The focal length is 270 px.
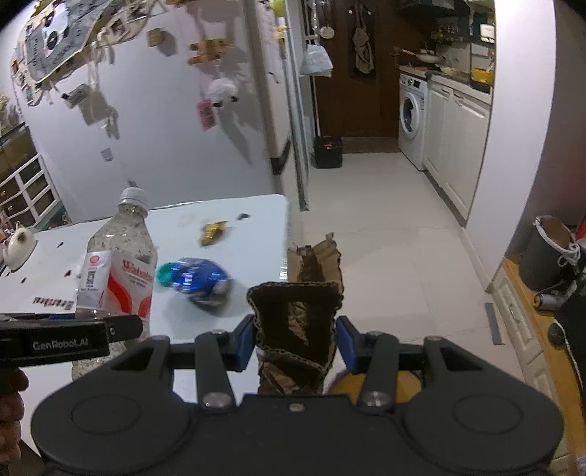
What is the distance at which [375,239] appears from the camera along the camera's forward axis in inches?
63.76

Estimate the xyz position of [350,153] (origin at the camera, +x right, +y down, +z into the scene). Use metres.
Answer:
(0.518, -1.019, 2.589)

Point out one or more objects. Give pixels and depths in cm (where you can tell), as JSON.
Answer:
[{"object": "yellow bin", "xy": [352, 385], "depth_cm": 58.7}, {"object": "washing machine", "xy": [412, 116], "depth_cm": 201.4}, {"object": "grey bucket", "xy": [546, 248]}]

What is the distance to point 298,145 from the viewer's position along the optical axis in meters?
1.603

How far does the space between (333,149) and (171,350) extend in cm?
239.7

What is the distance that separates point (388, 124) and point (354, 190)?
1.266 metres

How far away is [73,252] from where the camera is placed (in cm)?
60.9

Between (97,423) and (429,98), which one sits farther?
(429,98)

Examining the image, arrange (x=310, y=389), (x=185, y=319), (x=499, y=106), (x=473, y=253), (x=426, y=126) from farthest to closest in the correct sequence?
(x=426, y=126), (x=473, y=253), (x=499, y=106), (x=185, y=319), (x=310, y=389)

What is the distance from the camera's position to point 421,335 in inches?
43.96

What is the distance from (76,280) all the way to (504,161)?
65.62 inches

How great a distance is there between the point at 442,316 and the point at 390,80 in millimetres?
2432

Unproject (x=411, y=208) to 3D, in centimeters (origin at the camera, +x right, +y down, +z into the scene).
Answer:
(80.3, -32.8, 181.1)

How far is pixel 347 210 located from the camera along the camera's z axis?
1866mm

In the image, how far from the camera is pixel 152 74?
2.168 feet

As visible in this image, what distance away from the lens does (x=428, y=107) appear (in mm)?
1727

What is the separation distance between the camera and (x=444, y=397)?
5.1cm

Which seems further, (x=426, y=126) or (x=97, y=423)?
(x=426, y=126)
